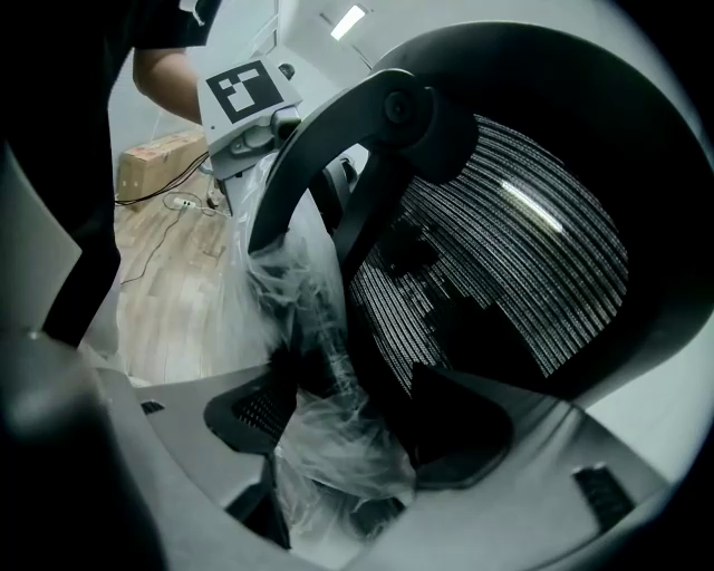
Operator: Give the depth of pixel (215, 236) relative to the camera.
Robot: 1.2 meters.
